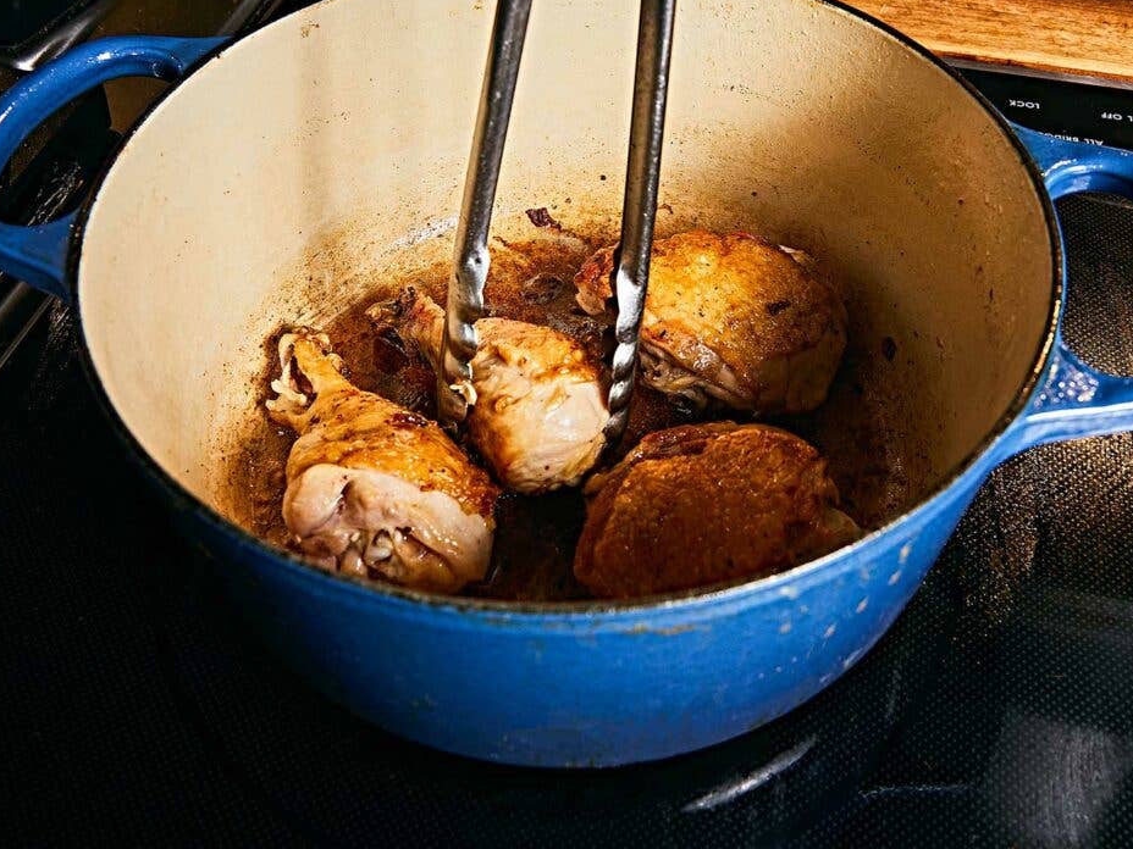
Q1. camera to the pot rim distance pls
Roughly is fine.
A1. 17 inches

